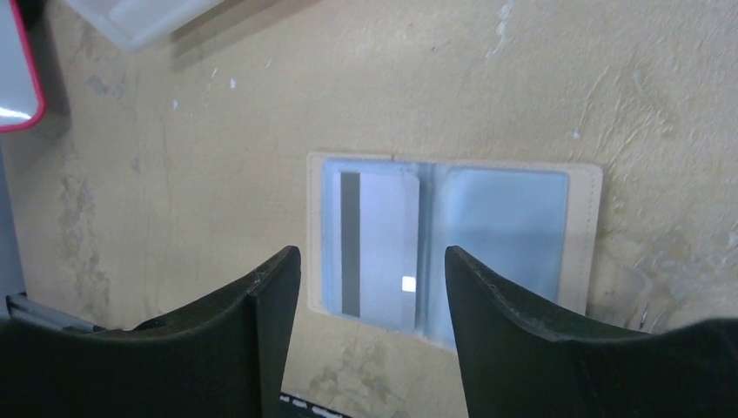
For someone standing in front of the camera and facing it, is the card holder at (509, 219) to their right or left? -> left
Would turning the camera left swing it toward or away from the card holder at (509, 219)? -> away from
